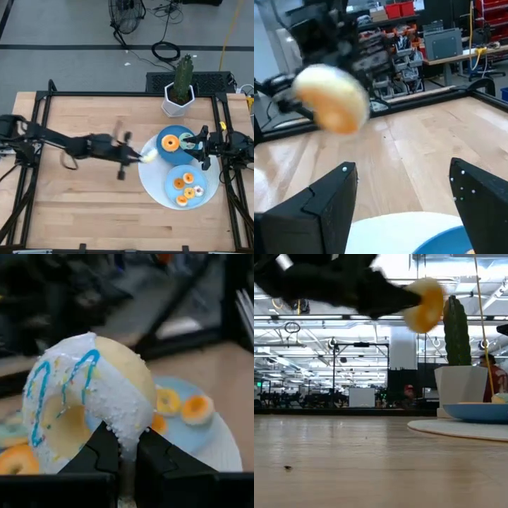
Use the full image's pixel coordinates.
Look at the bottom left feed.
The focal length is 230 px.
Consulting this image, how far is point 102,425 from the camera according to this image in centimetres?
9.3

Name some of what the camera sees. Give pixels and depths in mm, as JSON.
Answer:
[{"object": "white-iced donut", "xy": [84, 398], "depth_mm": 100}]

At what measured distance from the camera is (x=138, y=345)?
1.708 ft

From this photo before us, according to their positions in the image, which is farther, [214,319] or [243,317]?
[214,319]

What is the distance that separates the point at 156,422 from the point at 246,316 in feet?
1.080

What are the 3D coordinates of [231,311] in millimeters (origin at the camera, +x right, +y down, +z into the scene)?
(225, -152, 534)

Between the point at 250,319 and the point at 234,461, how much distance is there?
0.327m

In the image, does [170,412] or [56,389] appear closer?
[56,389]

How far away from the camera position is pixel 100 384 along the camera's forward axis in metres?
0.096

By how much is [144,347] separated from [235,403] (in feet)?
0.724

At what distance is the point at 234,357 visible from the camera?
507 mm

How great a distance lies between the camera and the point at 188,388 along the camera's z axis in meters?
0.385

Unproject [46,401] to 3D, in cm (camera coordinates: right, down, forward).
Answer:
(-4.1, 1.0, 11.2)

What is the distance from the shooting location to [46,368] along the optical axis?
0.361ft

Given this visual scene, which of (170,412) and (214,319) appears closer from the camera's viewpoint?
(170,412)

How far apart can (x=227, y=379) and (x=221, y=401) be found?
0.067m

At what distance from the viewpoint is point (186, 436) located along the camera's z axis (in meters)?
0.322

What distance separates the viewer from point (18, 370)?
21.65 inches
